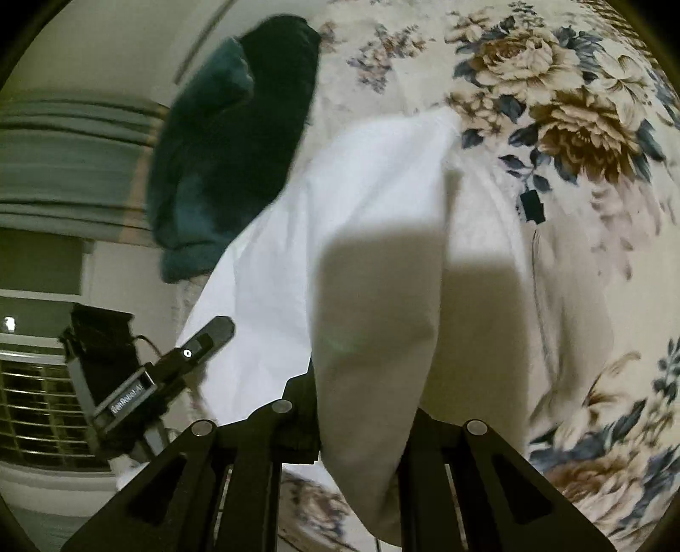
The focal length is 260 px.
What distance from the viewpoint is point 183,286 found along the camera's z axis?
36.31 inches

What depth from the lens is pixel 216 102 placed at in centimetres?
49.2

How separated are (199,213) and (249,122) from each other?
0.230 meters

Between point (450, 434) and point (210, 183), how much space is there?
0.568m

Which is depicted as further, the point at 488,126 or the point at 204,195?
the point at 204,195

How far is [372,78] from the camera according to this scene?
1.202ft

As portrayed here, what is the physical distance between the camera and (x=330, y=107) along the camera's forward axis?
437 millimetres

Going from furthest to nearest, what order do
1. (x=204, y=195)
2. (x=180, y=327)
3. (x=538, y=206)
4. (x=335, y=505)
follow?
(x=180, y=327), (x=204, y=195), (x=335, y=505), (x=538, y=206)

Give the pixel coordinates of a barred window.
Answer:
(38, 403)

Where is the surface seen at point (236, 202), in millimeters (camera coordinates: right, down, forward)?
(-190, -162, 451)

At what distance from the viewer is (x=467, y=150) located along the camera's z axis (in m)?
0.251

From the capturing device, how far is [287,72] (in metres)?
0.474

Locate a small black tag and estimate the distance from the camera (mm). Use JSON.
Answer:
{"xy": [531, 206], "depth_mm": 197}

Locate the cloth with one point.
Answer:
(565, 297)

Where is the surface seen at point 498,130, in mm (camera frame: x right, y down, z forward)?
(189, -185, 221)

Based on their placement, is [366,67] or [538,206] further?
[366,67]

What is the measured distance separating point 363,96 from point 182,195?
0.488 metres

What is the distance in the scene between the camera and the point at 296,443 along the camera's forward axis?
0.217 feet

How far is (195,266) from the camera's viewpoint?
26.97 inches

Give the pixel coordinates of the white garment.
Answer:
[361, 237]

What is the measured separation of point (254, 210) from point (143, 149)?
1293mm
